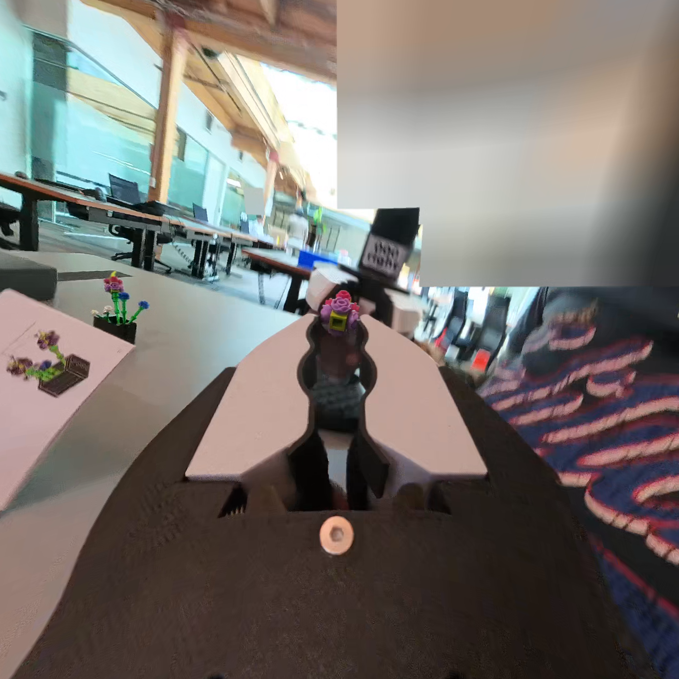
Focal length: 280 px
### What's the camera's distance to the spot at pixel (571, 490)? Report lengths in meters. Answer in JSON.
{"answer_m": 0.132}

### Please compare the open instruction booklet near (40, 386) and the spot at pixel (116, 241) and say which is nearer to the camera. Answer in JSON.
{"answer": "open instruction booklet near (40, 386)"}

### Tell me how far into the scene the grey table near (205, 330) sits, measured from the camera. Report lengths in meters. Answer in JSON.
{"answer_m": 0.479}

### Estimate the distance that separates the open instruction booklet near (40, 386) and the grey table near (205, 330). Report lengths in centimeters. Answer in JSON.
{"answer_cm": 31.2}

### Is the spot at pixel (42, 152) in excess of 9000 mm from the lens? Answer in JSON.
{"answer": false}

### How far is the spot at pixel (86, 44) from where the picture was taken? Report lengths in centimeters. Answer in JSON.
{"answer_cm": 361.3}

